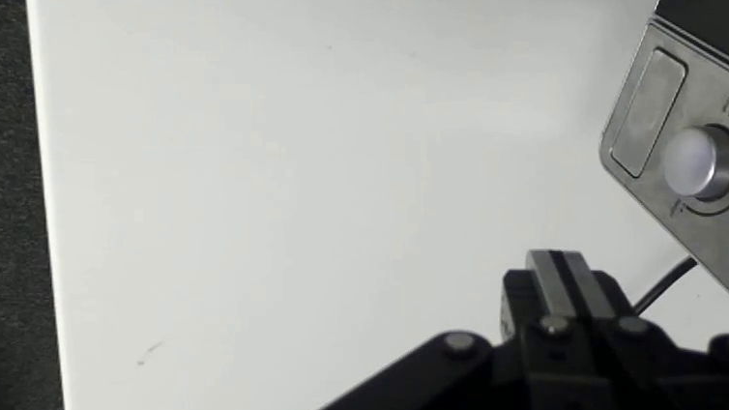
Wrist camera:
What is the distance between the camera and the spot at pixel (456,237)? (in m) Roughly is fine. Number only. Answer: 0.38
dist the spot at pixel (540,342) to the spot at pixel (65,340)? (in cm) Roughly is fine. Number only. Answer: 31
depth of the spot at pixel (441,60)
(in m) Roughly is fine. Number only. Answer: 0.31
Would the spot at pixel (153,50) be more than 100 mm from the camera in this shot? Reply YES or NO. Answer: YES
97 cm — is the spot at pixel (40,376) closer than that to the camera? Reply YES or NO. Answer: NO
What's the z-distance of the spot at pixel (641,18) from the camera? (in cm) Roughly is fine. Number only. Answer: 33
